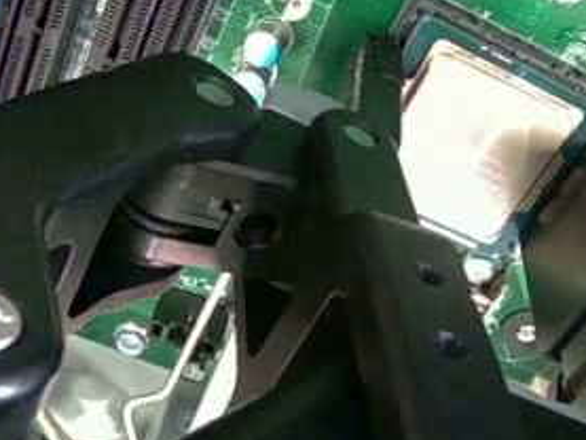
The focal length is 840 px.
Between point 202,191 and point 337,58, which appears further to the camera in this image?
point 337,58

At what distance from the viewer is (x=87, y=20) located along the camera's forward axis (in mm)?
149

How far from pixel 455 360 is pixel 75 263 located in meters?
0.04

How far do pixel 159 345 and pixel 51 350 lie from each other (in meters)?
0.13

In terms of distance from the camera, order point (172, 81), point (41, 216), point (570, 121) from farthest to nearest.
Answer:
point (570, 121)
point (172, 81)
point (41, 216)

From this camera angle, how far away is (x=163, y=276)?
10.9cm

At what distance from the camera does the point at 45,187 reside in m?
0.08

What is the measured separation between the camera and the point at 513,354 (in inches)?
7.37

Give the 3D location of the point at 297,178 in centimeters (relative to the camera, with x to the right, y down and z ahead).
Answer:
(0.1, -0.6, 11.6)

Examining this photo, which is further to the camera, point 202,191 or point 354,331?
point 202,191

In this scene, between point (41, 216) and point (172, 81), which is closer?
point (41, 216)

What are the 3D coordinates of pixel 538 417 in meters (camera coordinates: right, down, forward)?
(0.026, 0.021, 0.085)

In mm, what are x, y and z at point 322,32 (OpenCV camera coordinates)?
(5, -33, 148)

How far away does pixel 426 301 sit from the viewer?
8.4cm

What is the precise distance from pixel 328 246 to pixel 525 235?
0.255 ft

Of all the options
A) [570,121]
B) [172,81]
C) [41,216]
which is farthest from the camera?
[570,121]

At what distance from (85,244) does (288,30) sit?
6.8 cm

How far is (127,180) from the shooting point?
0.09 m

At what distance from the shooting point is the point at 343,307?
88 mm

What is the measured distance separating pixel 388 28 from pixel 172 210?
0.06m

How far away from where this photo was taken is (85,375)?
0.22 meters

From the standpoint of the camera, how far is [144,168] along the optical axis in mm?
96

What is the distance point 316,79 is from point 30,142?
0.07 metres
